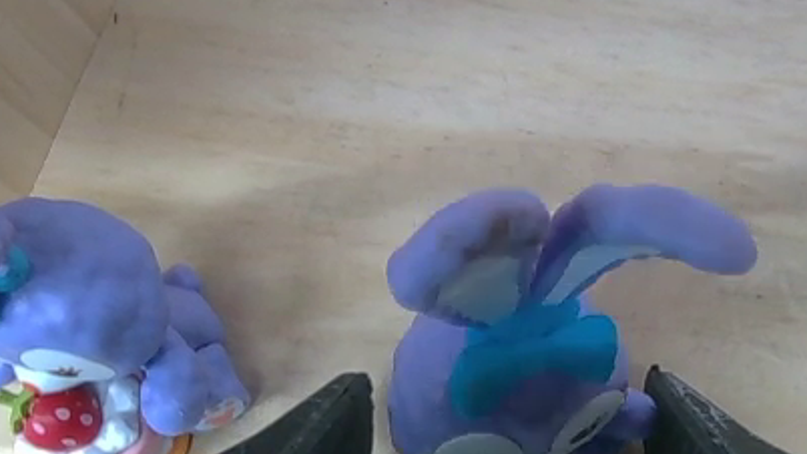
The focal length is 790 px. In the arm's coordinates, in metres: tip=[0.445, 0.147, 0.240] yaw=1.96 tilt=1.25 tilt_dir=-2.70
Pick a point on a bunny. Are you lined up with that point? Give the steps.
Bunny: pixel (514, 412)
Going straight down, the gripper lands at: (508, 390)
Gap right in the picture: about 0.006 m
Gap up in the picture: about -0.011 m
Picture right, in the arm's axes = (cos(yaw), sin(yaw)) = (cos(1.96), sin(1.96)) = (-0.379, 0.925)
Picture up, in the arm's axes = (-sin(yaw), cos(yaw)) = (-0.925, -0.379)
Move = gap right * picture right + gap up * picture up = 0.006 * (-0.379, 0.925) + (-0.011) * (-0.925, -0.379) = (0.008, 0.010) m
New position = tip + move = (0.445, 0.147) + (0.008, 0.010) = (0.453, 0.157) m
Distance to move = sqrt(0.008^2 + 0.010^2) = 0.013 m
Lined up (within 0.02 m)? 0.013 < 0.02, so yes
